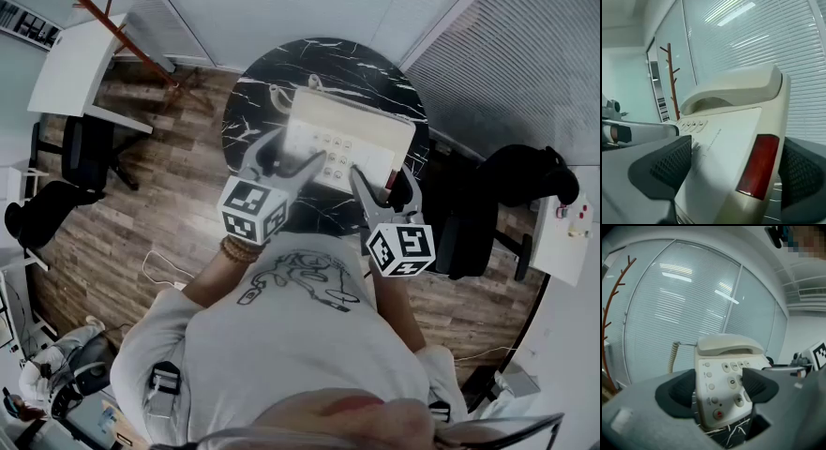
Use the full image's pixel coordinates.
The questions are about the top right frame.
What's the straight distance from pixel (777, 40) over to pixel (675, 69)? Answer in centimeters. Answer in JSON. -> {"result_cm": 132.2}
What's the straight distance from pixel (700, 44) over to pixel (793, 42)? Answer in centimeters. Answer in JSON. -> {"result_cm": 81.8}
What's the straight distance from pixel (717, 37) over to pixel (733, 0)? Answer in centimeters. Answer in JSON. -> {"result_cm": 31.1}
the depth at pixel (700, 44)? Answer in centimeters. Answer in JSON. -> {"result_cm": 97.0}
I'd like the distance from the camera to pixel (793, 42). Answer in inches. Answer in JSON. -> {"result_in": 17.4}
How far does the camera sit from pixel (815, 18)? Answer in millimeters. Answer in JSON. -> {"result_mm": 304}
